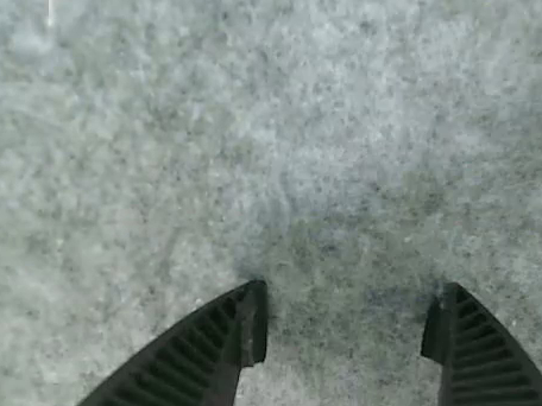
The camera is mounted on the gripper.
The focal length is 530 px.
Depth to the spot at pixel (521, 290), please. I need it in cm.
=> 12.0 centimeters
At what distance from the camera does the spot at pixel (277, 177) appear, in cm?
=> 11.4 centimeters
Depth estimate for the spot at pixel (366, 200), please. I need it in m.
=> 0.115 meters
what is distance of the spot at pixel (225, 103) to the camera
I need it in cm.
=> 11.0 centimeters
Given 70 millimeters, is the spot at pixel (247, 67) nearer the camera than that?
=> no
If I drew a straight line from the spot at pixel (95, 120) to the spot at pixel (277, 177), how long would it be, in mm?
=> 38 millimeters
